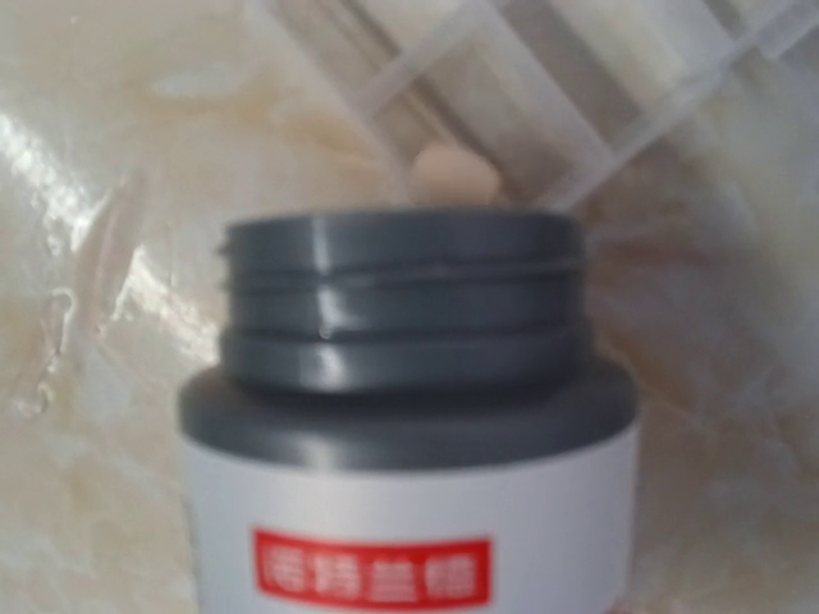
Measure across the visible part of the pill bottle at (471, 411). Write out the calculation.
True size: about 4.4 cm
Endpoints: (181, 411), (635, 411)
Apparent size = 635 - 181 = 454 px
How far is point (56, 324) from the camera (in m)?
0.125
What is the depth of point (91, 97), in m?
0.115
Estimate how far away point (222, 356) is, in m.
0.069
